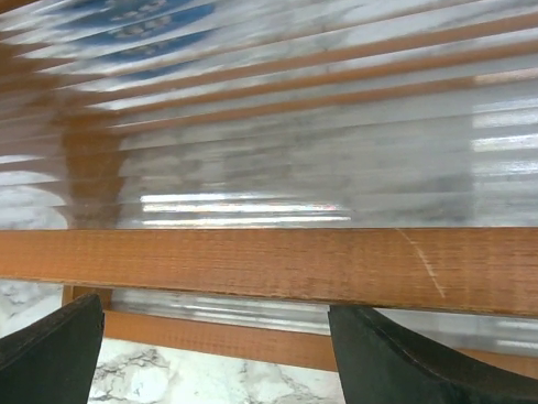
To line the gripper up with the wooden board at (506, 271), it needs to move 7.0 cm right.
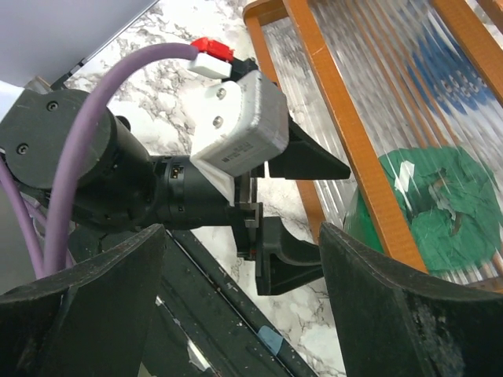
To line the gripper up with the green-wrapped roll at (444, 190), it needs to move 15.2 cm right.
